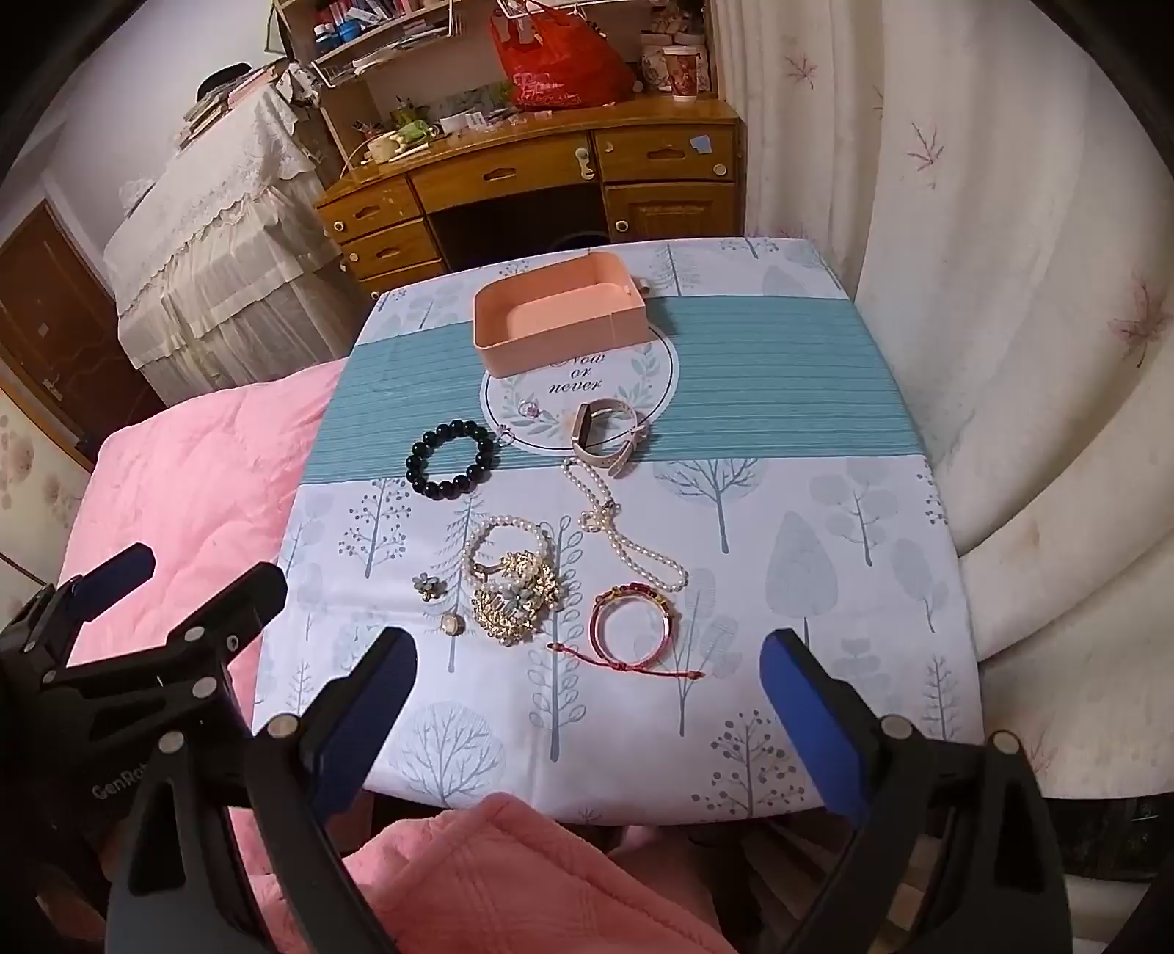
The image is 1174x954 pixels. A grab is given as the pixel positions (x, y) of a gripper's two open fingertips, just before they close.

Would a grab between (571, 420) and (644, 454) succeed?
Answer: Yes

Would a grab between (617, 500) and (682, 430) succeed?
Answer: No

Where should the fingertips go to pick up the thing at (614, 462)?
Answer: [[564, 445], [655, 424]]

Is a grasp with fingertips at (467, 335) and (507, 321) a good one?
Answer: Yes

